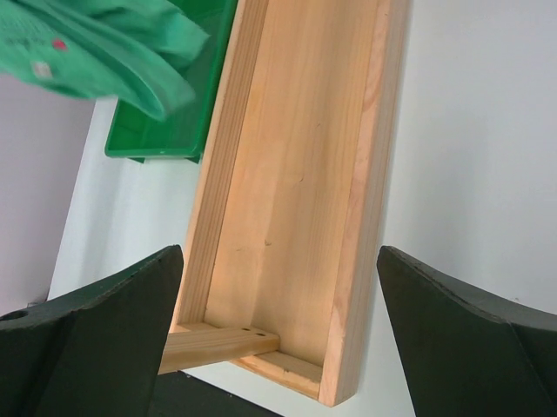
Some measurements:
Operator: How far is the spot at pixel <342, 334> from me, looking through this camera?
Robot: About 30.8 cm.
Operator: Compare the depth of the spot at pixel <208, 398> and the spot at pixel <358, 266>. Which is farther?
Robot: The spot at pixel <208, 398>.
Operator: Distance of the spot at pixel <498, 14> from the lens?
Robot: About 34.0 cm.
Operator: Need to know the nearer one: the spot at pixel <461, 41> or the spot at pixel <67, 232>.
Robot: The spot at pixel <461, 41>.
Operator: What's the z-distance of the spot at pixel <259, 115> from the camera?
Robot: About 49.0 cm.
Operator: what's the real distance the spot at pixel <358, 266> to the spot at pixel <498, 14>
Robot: About 29.2 cm.
